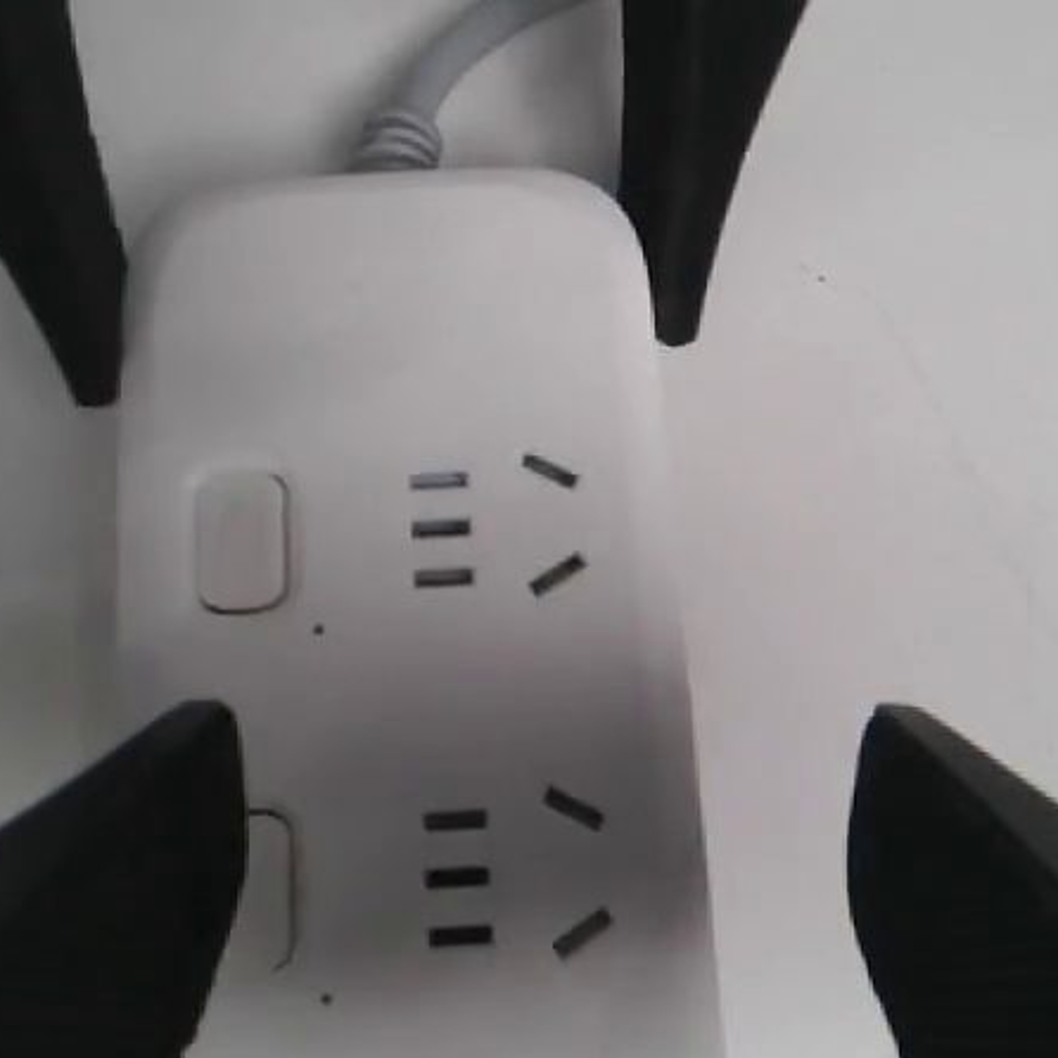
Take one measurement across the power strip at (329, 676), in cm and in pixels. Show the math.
Real size ≈ 6.9 cm
Opposite edges: (127, 696), (682, 642)
Size in the image = √((682 - 127)² + (696 - 642)²) = 558 px
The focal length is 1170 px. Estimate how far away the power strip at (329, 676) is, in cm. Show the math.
Depth = focal length · real size / size in the image = 1170 · 6.9 / 558 = 14.5 cm
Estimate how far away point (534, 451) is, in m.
0.150
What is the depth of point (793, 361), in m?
0.182
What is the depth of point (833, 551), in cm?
17.5
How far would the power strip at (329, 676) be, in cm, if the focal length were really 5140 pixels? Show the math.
Depth = focal length · real size / size in the image = 5140 · 6.9 / 558 = 63.6 cm
